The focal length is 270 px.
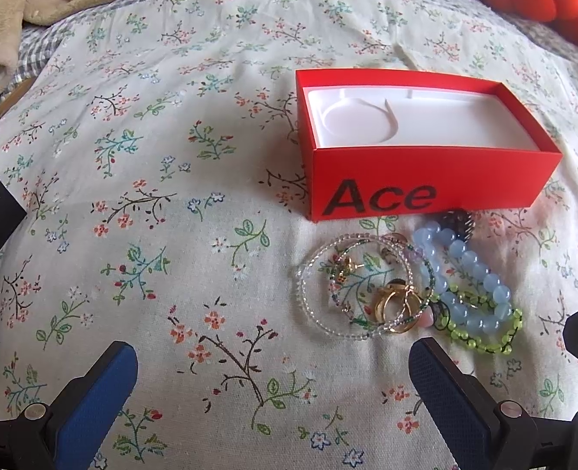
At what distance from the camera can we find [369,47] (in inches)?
14.22

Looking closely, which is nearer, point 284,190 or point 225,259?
point 225,259

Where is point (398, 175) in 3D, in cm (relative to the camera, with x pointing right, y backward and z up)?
(6.2, -16.9, 3.3)

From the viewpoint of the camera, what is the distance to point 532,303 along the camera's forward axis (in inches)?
6.24

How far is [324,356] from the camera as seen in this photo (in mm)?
155

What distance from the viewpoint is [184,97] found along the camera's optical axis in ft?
0.878

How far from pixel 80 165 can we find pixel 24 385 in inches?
7.10

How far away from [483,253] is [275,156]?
163 millimetres

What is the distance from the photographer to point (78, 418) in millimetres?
59

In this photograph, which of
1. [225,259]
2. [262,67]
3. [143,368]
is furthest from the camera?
[262,67]

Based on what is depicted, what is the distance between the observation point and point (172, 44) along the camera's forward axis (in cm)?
37.7

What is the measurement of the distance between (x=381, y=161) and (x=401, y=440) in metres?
0.143

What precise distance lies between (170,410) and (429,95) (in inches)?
10.59

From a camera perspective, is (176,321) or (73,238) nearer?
(176,321)

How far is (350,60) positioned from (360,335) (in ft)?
1.010

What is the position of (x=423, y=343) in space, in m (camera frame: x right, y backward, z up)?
(0.045, -0.095, -0.036)

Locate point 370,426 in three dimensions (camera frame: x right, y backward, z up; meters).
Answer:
(0.041, -0.131, -0.092)

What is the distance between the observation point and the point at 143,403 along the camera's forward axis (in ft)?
0.435

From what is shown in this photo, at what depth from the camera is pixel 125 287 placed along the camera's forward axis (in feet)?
0.550

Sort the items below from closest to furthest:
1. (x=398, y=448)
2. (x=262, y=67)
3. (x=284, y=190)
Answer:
(x=398, y=448)
(x=284, y=190)
(x=262, y=67)

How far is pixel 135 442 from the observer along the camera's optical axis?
12.0 centimetres

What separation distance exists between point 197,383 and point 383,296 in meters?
0.112

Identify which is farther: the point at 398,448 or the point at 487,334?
the point at 487,334
